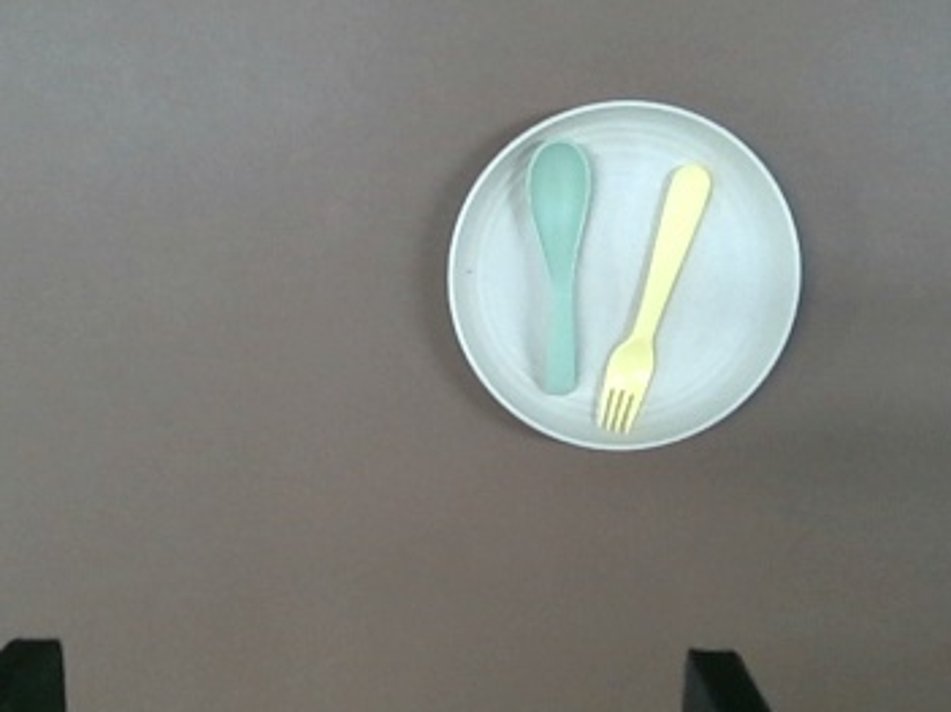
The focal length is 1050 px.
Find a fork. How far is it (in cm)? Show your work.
Location: (629, 369)
Opposite edges: (610, 428), (697, 166)
Apparent size = √((697 - 610)² + (428 - 166)²) = 276 px
Real size ≈ 16.0 cm
Depth = focal length · real size / apparent size = 1050 · 16.0 / 276 = 60.9 cm
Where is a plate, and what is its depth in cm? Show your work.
Location: (738, 293)
Opposite edges: (448, 274), (800, 274)
Apparent size = 800 - 448 = 352 px
Real size ≈ 20.1 cm
Depth = focal length · real size / apparent size = 1050 · 20.1 / 352 = 60.0 cm
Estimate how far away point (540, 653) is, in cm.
64.9
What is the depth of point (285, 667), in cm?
65.4
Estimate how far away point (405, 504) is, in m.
0.639
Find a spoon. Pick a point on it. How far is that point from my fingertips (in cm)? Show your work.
Where the fingertips would meet: at (376, 708), depth ≈ 16.4 cm
Spoon: at (556, 166), depth ≈ 59.3 cm
Forward = object depth - fingertip depth = 59.3 - 16.4 = 42.9 cm
Right of the fingertips ≈ 7.5 cm
Down from the fingertips ≈ -14.4 cm
Distance = √(forward² + right² + down²) = √(42.9² + 7.5² + (-14.4)²) = 45.9 cm
